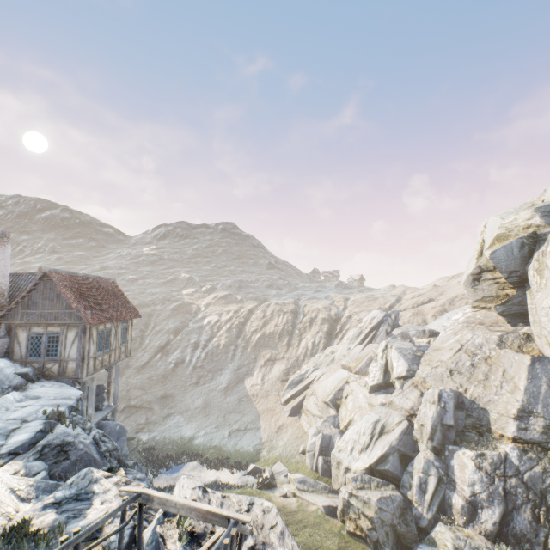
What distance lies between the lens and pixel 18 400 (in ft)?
35.6

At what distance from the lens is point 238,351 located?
143 feet

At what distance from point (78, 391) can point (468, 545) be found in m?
19.4

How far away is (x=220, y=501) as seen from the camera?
5281 mm

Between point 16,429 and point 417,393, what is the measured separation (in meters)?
23.3

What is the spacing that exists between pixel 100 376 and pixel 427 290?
61.2 metres

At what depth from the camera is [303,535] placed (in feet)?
48.7

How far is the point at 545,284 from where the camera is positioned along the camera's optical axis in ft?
56.1

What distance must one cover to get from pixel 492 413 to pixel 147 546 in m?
19.8

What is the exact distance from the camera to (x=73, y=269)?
3044 inches

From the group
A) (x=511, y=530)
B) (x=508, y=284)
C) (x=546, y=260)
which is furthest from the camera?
(x=508, y=284)

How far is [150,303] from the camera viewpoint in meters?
58.2

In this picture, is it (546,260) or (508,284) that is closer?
(546,260)

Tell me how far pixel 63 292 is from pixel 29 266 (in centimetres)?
7737

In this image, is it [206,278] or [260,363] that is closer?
[260,363]

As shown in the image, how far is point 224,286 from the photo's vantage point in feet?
238

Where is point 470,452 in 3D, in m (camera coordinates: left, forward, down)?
(-11.14, 15.67, 10.11)

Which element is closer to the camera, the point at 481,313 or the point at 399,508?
the point at 399,508

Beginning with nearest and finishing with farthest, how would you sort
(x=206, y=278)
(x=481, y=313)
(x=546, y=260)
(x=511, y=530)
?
(x=511, y=530) < (x=546, y=260) < (x=481, y=313) < (x=206, y=278)

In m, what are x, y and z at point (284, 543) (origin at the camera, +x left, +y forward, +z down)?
(-0.16, 4.59, 4.48)

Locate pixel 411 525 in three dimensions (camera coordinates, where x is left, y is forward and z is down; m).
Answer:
(-7.27, 14.69, 13.38)

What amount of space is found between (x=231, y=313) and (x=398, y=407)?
1546 inches

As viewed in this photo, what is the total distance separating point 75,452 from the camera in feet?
26.3
